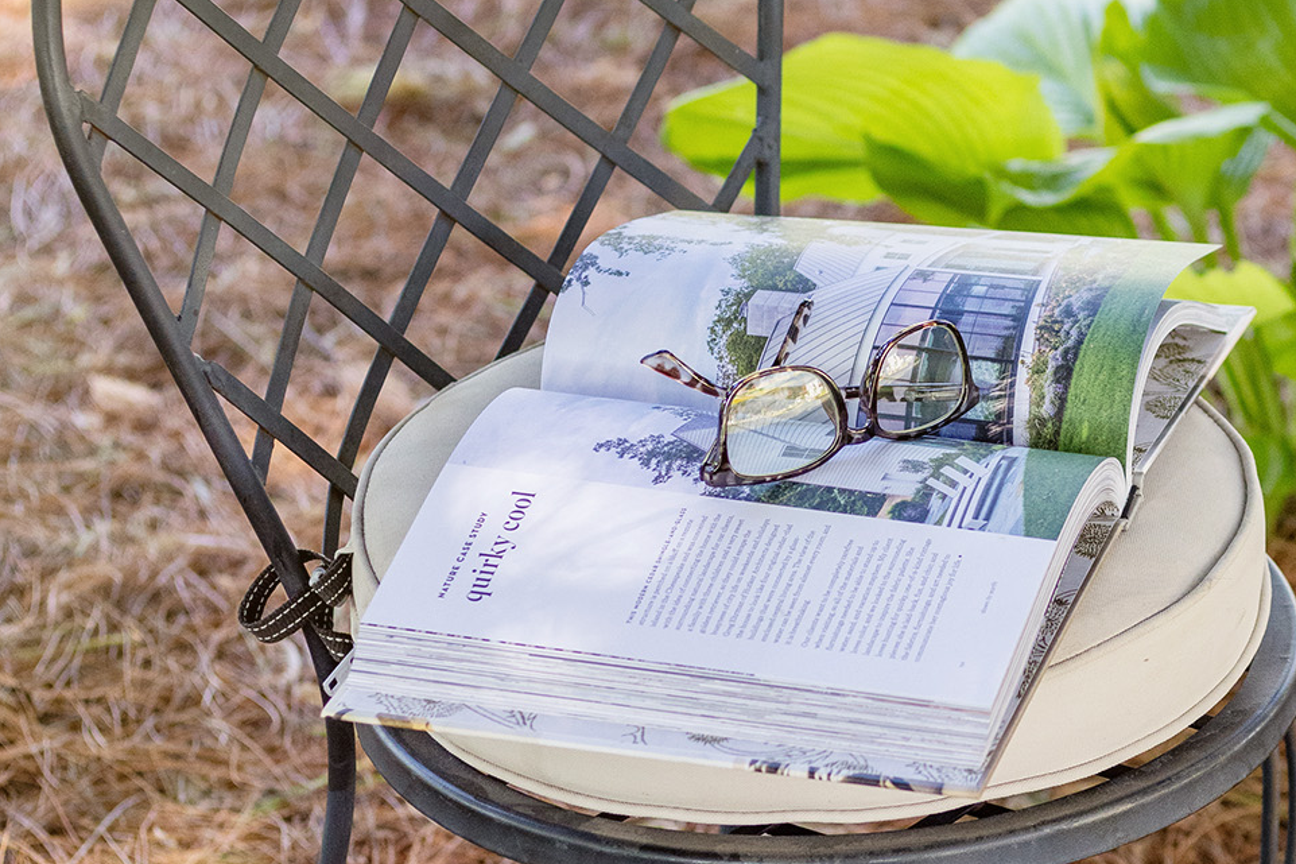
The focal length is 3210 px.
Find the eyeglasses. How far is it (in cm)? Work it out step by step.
Pixel: (819, 406)
Opposite edges: (720, 422), (972, 375)
Size in pixels = sqrt((972 - 720)**2 + (422 - 375)**2) = 256 px
Real size ~ 10.8 cm
Depth = focal length * real size / size in pixels = 3210 * 10.8 / 256 = 135.4 cm
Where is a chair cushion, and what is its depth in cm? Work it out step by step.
Pixel: (1074, 708)
Opposite edges: (360, 597), (1260, 632)
Size in pixels = sqrt((1260 - 360)**2 + (632 - 597)**2) = 901 px
Real size ~ 37.1 cm
Depth = focal length * real size / size in pixels = 3210 * 37.1 / 901 = 132.2 cm
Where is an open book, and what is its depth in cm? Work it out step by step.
Pixel: (813, 556)
Opposite edges: (337, 674), (1246, 318)
Size in pixels = sqrt((1246 - 337)**2 + (674 - 318)**2) = 976 px
Real size ~ 40.2 cm
Depth = focal length * real size / size in pixels = 3210 * 40.2 / 976 = 132.2 cm
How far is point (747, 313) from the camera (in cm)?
139.9
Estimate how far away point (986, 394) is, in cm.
136.5
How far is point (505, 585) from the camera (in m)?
1.29
